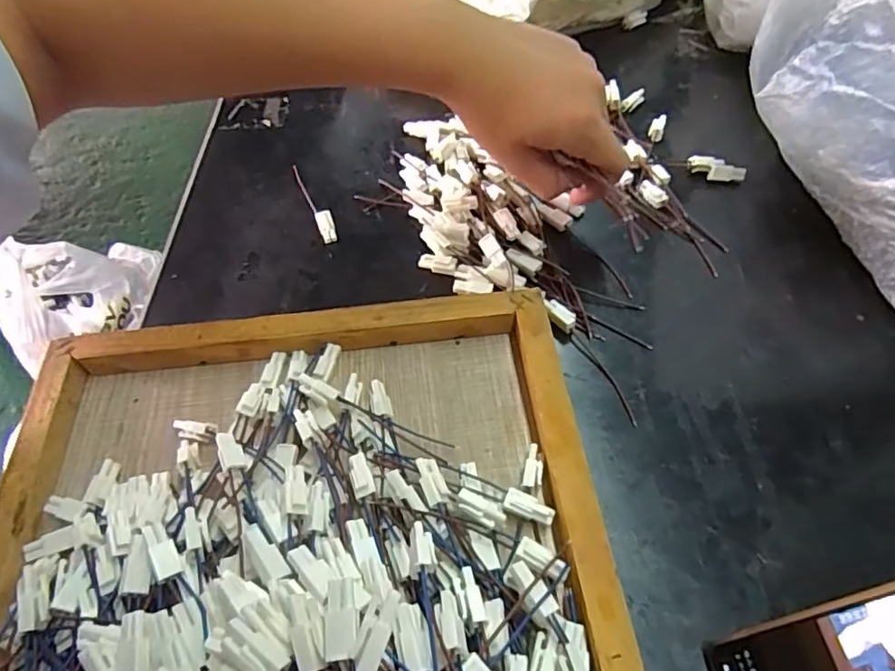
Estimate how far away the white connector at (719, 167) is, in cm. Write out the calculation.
Edge pixels: (685, 163), (746, 177)
Actual size ≈ 4.7 cm
Size in pixels = √((746 − 685)² + (177 − 163)²) = 63 px
Focal length ≈ 570 px
Depth = focal length × actual size / size in pixels = 570 × 4.7 / 63 = 42.5 cm
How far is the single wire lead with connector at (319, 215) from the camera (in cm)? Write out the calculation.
Edge pixels: (296, 165), (332, 244)
Actual size ≈ 6.6 cm
Size in pixels = √((332 − 296)² + (244 − 165)²) = 87 px
Depth = focal length × actual size / size in pixels = 570 × 6.6 / 87 = 43.2 cm
